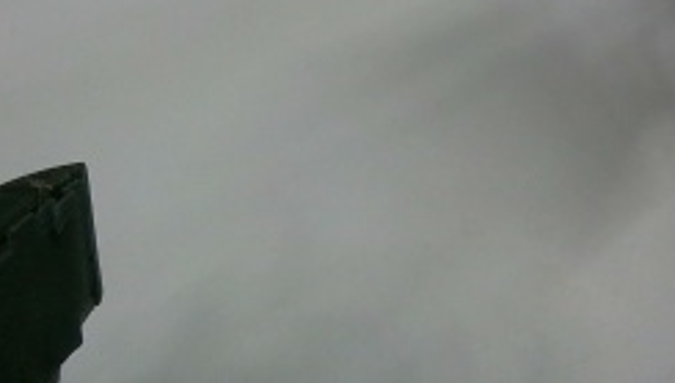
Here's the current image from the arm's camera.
Q1. Check which of the point at 478,290 and the point at 549,133 is farther from the camera. Answer in a sentence.
A1. The point at 549,133 is the farther one.

Q2. How far would I have to move to get from the point at 326,326 to the point at 356,276 in a straight line? Tell me briefly.
A2. 20 millimeters

Q3. Distance, the point at 144,271 to the point at 478,290? Tell me briefly.
A3. roughly 109 millimeters

